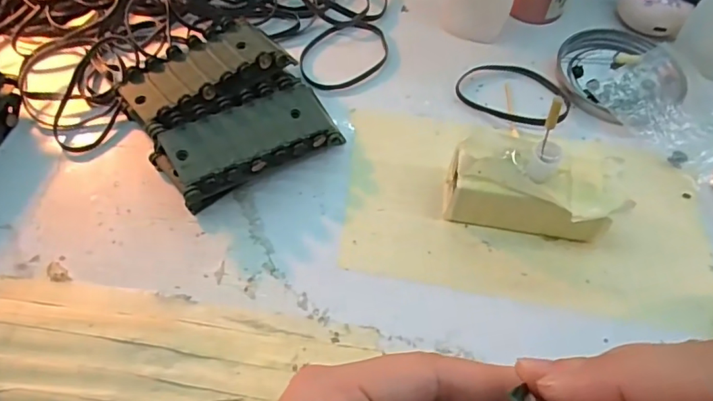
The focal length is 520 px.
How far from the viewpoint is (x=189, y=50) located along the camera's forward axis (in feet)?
0.997

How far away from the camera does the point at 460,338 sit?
0.245 meters

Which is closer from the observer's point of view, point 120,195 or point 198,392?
point 198,392

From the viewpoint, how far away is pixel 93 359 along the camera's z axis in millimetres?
227

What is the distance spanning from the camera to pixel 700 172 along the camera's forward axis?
292 mm

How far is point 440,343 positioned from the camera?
243mm

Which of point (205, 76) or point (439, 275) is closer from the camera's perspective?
point (439, 275)

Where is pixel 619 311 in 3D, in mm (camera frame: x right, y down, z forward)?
(129, 54, 255)

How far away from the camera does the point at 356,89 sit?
331mm

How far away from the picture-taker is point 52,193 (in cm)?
28.2

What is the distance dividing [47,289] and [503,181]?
0.740 ft

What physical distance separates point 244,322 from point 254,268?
28 millimetres

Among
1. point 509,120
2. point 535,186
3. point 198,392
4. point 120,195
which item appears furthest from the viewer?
point 509,120

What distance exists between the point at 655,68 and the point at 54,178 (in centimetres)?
37.5

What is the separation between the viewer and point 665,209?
0.286 metres

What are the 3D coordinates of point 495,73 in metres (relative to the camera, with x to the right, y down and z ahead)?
(0.091, -0.083, 0.341)

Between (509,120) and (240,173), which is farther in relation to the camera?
(509,120)

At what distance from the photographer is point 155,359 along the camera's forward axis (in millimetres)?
228

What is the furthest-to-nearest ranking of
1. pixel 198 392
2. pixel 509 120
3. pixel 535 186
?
pixel 509 120, pixel 535 186, pixel 198 392

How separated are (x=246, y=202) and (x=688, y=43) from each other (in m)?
0.301

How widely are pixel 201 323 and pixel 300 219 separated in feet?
0.237

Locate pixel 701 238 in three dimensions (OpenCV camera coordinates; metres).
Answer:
(0.184, 0.020, 0.277)
